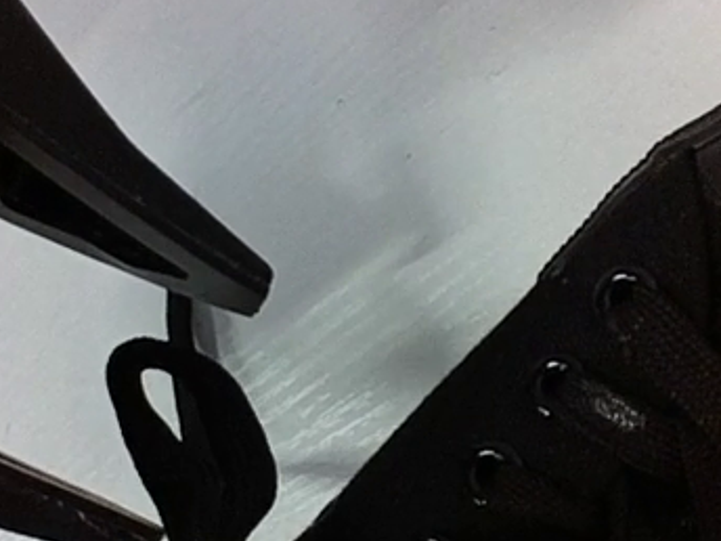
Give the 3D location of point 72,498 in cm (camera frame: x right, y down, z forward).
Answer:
(-4.2, 3.3, 9.7)

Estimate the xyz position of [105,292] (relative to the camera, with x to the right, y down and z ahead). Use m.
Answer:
(-0.077, 0.007, 0.211)

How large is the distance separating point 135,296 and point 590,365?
0.473ft

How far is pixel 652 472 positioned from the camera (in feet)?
0.30

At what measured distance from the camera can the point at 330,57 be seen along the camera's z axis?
0.594 ft

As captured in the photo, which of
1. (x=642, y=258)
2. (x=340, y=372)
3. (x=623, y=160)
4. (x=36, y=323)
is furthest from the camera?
(x=36, y=323)

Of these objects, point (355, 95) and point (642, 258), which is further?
point (355, 95)

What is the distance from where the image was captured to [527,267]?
0.15 meters

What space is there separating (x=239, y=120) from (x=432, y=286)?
7.3 centimetres

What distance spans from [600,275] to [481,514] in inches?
1.56

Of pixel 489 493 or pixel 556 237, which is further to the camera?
pixel 556 237

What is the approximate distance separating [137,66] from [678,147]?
17.1cm

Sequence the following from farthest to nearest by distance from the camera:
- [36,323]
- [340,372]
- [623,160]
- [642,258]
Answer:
1. [36,323]
2. [340,372]
3. [623,160]
4. [642,258]

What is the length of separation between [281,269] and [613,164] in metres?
0.08

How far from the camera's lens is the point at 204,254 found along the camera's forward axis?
0.377ft

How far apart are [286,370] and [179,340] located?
3.2 cm

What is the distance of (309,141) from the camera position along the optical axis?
0.18 meters

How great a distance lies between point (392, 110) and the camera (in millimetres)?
171

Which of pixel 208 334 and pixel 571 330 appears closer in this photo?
pixel 571 330

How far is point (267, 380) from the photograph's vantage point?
179 millimetres

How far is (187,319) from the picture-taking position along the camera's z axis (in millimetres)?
190

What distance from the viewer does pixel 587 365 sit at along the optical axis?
0.327 ft

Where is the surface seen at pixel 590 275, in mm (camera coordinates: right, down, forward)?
(34, 1, 104)
